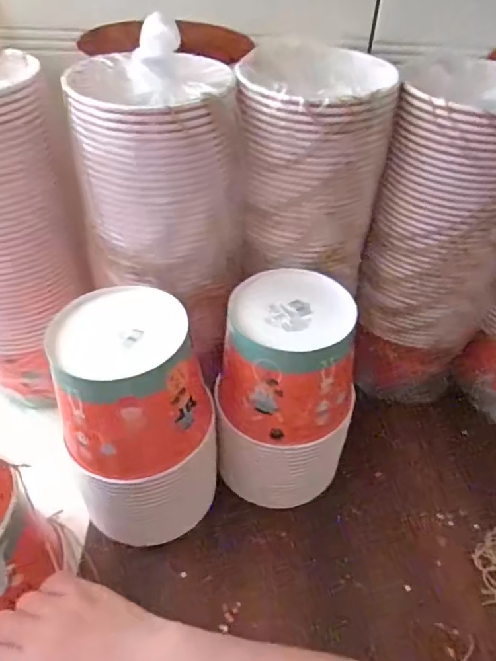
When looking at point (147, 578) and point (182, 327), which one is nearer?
point (182, 327)

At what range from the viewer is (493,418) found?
0.748 metres

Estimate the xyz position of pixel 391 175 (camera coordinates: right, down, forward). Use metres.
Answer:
(0.155, -0.168, 0.552)

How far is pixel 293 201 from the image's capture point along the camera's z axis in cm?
53.2

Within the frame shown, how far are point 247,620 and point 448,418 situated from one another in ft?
1.270

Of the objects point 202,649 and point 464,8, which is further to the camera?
point 464,8

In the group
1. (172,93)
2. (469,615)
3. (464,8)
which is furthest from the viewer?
(464,8)

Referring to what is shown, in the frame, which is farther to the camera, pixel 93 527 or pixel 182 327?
pixel 93 527

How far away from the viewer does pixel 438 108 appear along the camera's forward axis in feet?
1.580

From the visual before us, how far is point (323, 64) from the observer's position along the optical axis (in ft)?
1.834

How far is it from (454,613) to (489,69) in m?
0.594

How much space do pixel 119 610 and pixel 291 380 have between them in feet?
0.808

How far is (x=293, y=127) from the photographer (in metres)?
0.480

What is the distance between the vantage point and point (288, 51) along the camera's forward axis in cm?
57.6

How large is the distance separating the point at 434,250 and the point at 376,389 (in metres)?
0.231

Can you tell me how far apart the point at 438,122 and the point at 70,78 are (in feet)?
1.164

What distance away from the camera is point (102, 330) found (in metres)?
0.488

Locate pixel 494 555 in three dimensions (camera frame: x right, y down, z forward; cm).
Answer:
(29.4, 26.9, 61.0)

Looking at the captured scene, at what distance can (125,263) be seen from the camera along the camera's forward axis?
21.46 inches

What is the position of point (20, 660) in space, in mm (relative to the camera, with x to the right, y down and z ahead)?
(-149, 217, 335)

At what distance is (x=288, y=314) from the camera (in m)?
0.534

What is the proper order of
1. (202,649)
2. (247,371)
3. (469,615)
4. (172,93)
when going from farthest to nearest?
(469,615)
(247,371)
(172,93)
(202,649)

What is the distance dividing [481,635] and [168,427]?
16.49 inches
